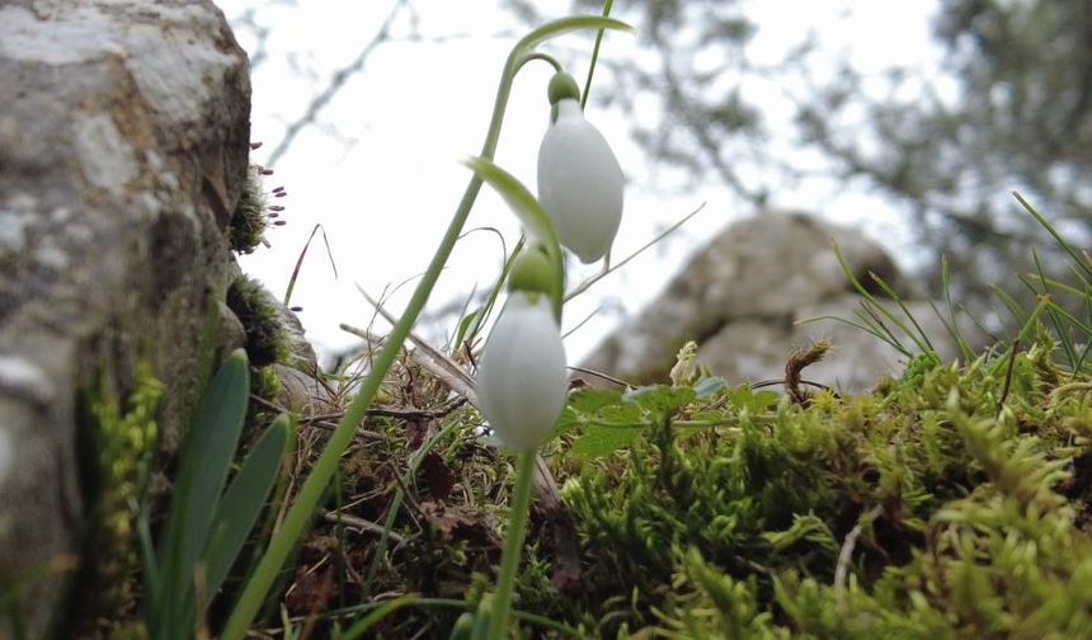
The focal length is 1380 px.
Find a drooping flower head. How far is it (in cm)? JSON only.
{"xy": [523, 361], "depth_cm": 20.2}
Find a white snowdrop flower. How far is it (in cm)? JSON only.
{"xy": [579, 178], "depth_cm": 22.9}
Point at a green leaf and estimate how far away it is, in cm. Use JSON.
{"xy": [245, 500], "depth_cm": 23.3}
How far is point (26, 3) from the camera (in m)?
0.250
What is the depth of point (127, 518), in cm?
21.1
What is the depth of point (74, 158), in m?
0.222
